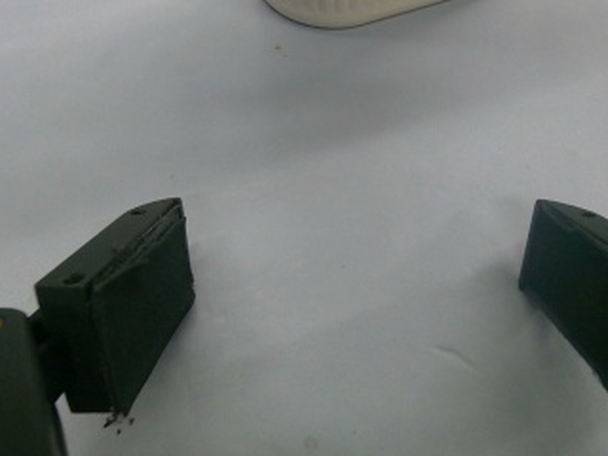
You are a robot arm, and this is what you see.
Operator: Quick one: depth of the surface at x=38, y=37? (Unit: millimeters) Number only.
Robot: 143
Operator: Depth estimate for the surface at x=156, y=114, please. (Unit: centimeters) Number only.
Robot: 12.7
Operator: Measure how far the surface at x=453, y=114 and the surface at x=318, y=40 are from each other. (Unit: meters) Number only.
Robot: 0.051
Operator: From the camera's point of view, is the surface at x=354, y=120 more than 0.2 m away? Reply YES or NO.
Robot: NO
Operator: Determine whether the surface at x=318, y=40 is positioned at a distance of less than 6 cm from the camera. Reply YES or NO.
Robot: NO
